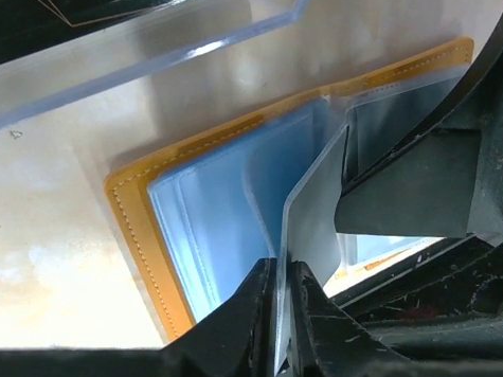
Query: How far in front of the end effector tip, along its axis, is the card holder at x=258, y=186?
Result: approx. 39 mm
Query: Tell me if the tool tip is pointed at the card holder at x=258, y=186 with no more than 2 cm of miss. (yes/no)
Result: yes
